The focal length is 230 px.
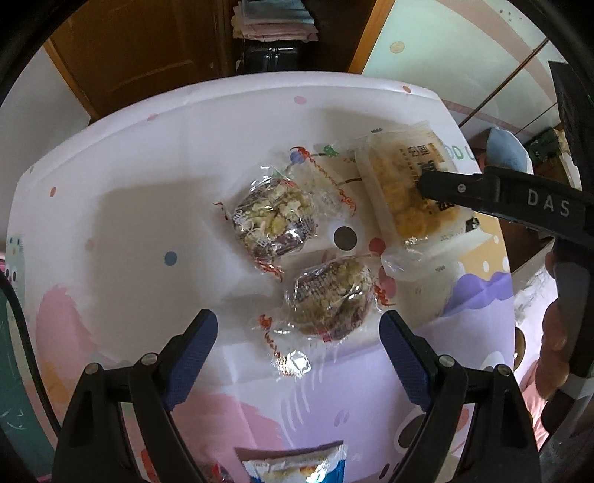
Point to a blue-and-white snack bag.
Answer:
(297,464)

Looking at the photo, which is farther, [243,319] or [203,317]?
[243,319]

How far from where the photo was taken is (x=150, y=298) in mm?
138

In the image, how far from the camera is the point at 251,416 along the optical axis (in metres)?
0.131

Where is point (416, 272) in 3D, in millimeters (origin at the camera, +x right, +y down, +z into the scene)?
(84, 14, 143)

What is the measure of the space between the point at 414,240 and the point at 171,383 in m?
0.149

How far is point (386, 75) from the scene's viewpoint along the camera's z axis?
0.540 metres

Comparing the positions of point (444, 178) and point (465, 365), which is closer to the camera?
point (444, 178)

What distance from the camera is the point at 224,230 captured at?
154 millimetres

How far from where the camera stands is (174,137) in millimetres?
162

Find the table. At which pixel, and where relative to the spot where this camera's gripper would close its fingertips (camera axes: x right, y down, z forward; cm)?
[149,186], offset (-11.9, -8.8, 2.2)

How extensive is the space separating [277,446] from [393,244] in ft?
0.562

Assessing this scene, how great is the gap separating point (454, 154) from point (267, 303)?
0.255 metres

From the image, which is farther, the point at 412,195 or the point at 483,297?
the point at 483,297

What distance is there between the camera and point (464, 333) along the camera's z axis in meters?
0.161

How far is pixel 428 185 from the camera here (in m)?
0.127

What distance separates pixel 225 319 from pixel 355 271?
89 millimetres

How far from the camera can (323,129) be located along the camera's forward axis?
0.179 metres

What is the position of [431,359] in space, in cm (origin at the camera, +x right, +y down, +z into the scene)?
(5.2, 4.1, 6.9)
